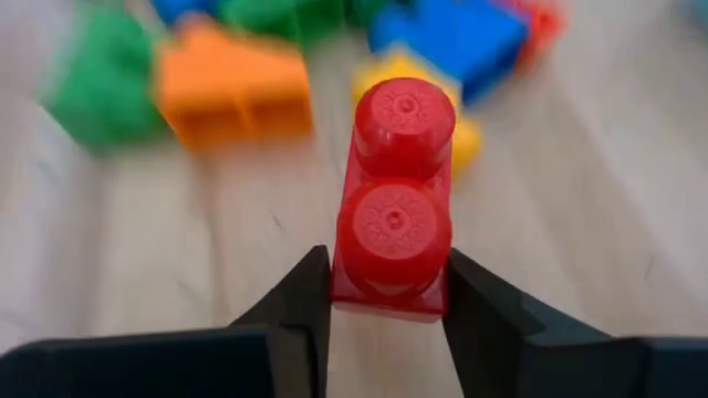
[request] To bring the orange brick at (232, 84) to the blue brick at (462, 33), is the motion to the right or to the left in the image?
[reply] right
[request] Does the orange brick at (232, 84) have a width above 3 cm? Return a boolean.
[reply] true
